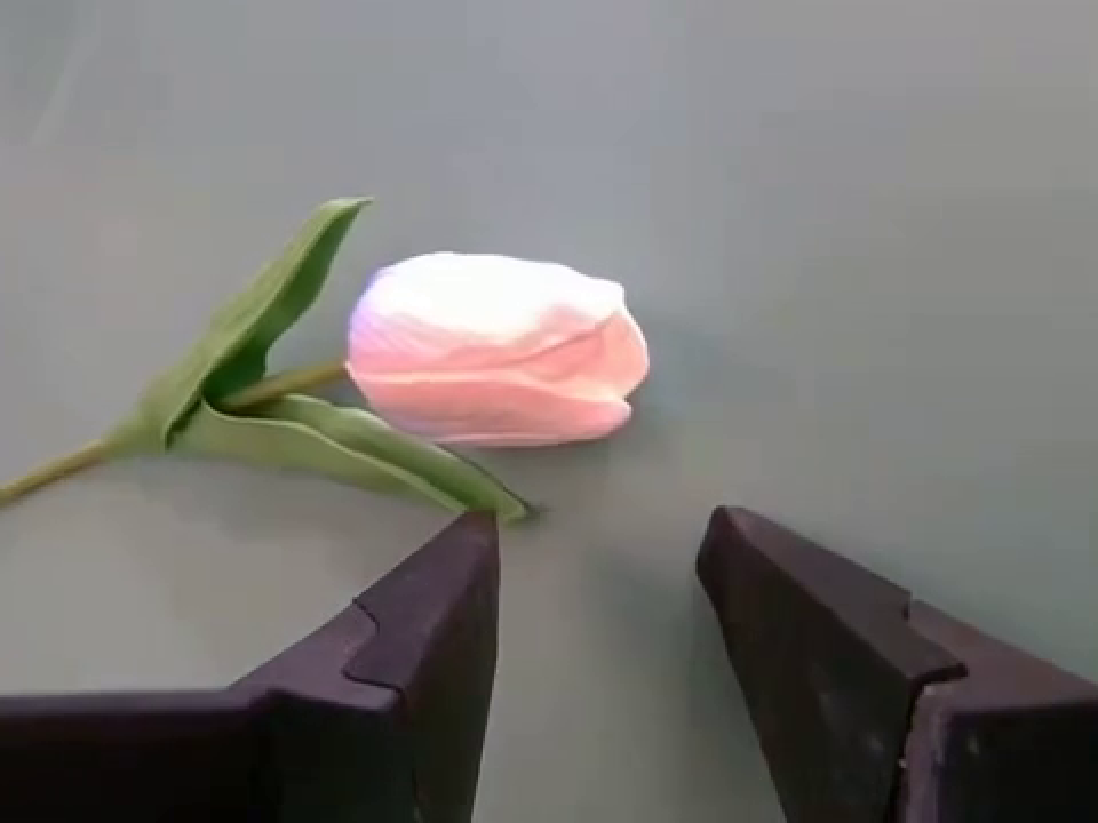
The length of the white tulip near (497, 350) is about 4.1 cm.
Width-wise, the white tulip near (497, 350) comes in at 2.6 cm.
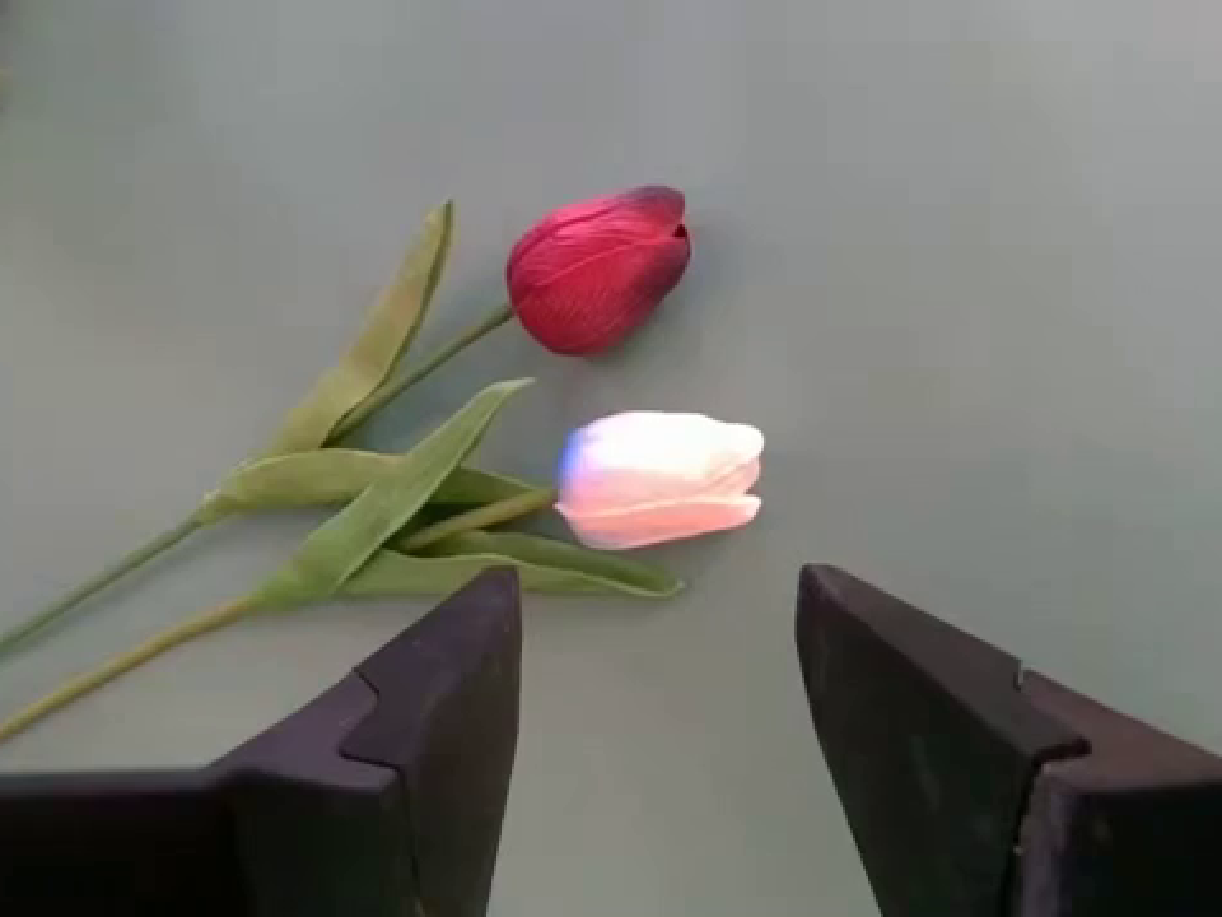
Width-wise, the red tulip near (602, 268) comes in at 4.5 cm.
